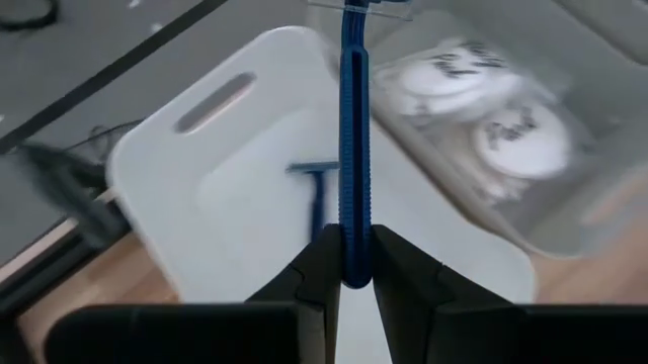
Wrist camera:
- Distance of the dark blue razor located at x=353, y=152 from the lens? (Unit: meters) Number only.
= 0.105
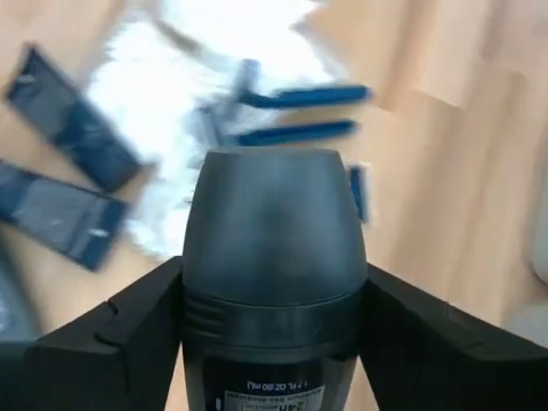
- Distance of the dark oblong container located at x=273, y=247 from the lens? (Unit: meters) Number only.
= 0.076
